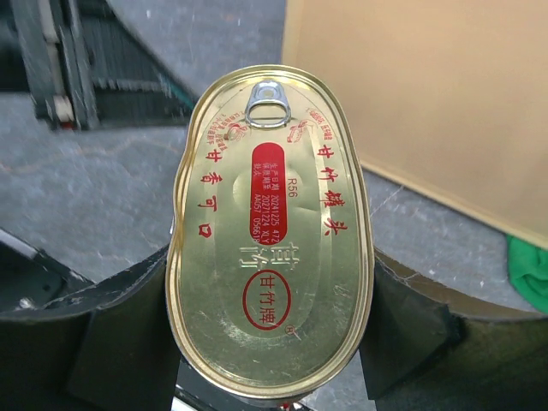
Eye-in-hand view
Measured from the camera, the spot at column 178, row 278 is 10.3 centimetres away.
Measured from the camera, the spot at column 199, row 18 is 53.3 centimetres away.
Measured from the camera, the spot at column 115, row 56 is 18.6 centimetres away.
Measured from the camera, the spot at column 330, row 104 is 14.0 centimetres away.
